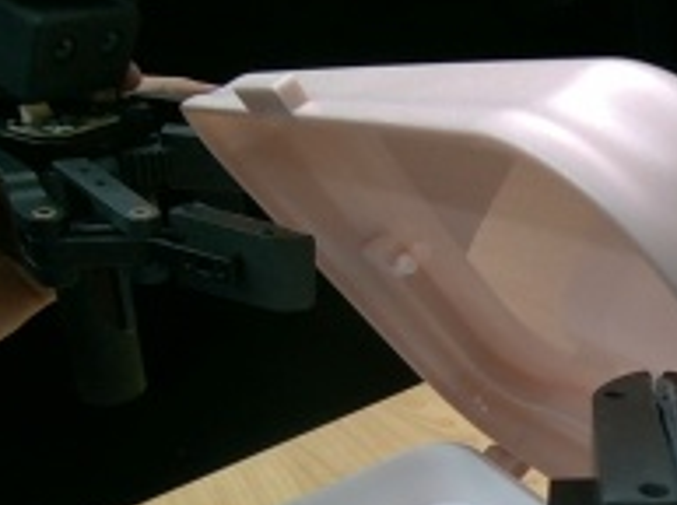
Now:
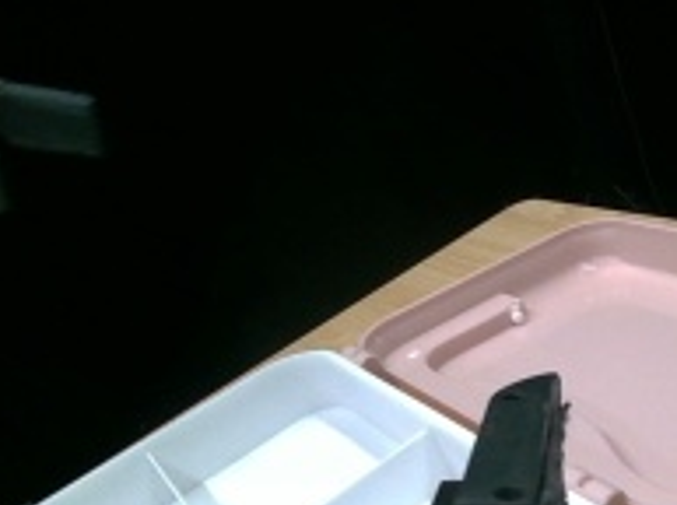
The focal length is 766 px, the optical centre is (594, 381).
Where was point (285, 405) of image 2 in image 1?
[414, 491]
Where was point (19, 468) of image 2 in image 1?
[55, 469]
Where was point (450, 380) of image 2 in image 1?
hidden
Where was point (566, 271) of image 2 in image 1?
out of view
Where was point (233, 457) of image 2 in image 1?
out of view
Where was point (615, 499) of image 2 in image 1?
out of view
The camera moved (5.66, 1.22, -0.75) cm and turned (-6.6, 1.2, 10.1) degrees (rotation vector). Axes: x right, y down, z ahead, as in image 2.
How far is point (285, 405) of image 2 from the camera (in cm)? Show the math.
Same point in image 1: (414, 491)
Lens distortion: small
With the camera's turn undone = (414, 491) rotated by (6.6, -1.2, -10.1) degrees = (414, 434)
Disparity in x = 414 - 285 = 129 px
Pixels from centre = 414 - 594 = -180 px
Depth = (focal length * move right - pixels from centre * move ahead) / disparity = (766 * 5.66 - (-180) * (-0.75)) / 129 = (4335.56 - 135) / 129 = 4200.56 / 129 = 32.6 cm
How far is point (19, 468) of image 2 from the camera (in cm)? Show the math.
Same point in image 1: (55, 469)
Lens distortion: too large to triangulate
Estimated depth ≈ 104.7 cm
